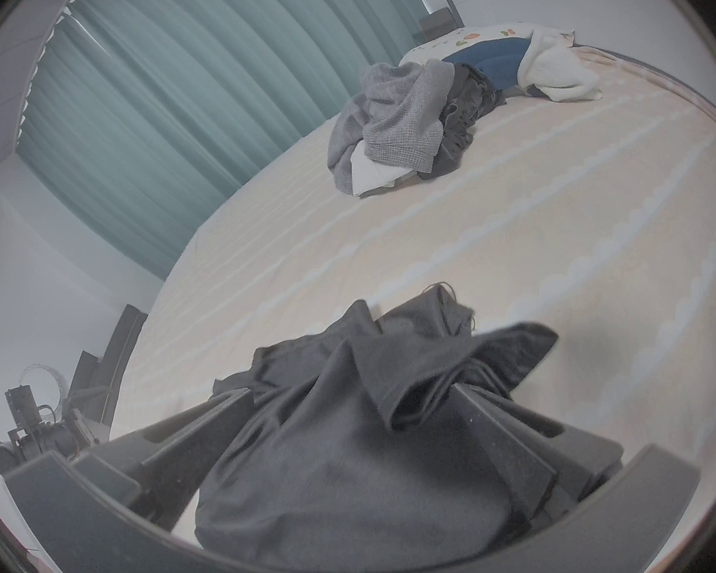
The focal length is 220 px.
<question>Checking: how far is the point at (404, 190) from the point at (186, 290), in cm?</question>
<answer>68.9 centimeters</answer>
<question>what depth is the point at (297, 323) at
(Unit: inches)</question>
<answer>8.8 inches</answer>
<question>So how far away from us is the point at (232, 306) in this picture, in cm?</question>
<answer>32.8 centimeters</answer>
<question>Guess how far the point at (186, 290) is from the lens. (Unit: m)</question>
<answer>0.565 meters</answer>
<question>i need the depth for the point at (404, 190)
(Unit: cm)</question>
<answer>25.6 centimeters</answer>
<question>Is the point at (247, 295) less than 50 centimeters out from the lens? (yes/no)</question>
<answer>yes</answer>
